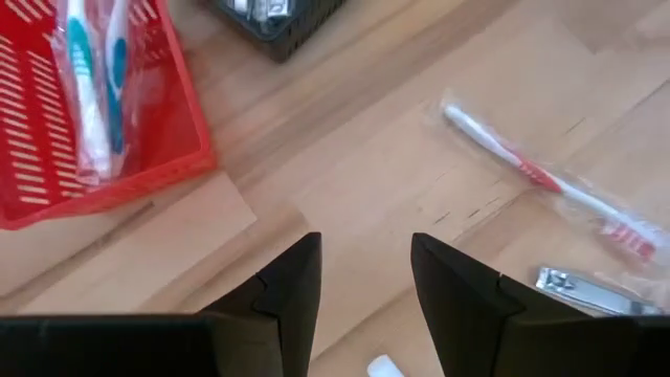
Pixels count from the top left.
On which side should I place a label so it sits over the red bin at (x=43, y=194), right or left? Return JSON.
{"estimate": "left"}
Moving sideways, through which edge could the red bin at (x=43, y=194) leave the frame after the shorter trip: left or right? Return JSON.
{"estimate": "left"}
